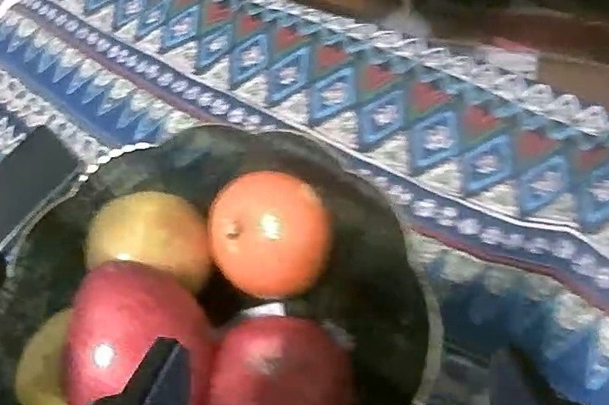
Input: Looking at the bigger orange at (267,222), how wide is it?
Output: 5.8 centimeters.
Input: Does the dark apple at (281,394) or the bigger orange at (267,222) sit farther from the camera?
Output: The bigger orange.
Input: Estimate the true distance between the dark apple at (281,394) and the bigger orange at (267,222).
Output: 8.3 centimeters.
